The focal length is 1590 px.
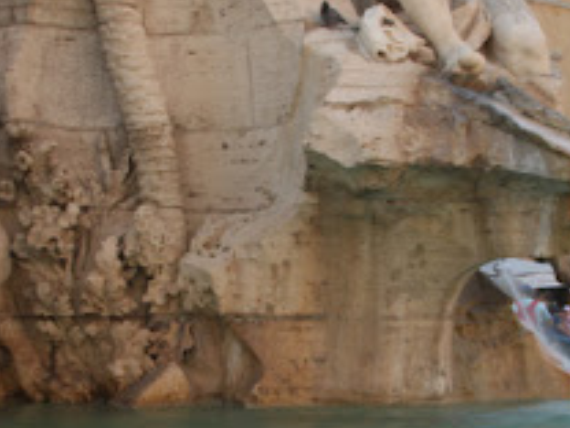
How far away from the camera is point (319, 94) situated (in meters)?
6.56

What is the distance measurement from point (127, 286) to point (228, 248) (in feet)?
1.64

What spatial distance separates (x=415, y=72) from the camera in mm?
6486

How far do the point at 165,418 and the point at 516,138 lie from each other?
181 cm

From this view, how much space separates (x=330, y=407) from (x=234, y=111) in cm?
140

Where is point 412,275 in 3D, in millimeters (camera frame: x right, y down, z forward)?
(550, 266, 6885)

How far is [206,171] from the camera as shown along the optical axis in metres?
7.20

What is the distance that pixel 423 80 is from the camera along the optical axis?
6470mm

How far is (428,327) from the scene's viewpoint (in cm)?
695

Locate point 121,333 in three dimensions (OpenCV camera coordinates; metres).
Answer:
(-0.72, 0.52, 7.00)

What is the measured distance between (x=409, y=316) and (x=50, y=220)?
163 centimetres

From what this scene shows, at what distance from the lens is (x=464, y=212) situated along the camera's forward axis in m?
6.73

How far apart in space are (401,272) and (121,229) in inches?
49.1

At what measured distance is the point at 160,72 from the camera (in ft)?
23.8

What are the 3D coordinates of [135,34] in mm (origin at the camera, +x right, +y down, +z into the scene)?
(-667, -802, 7106)

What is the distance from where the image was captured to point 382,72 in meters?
6.42

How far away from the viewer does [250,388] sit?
22.7ft

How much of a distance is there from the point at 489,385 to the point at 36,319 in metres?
2.07
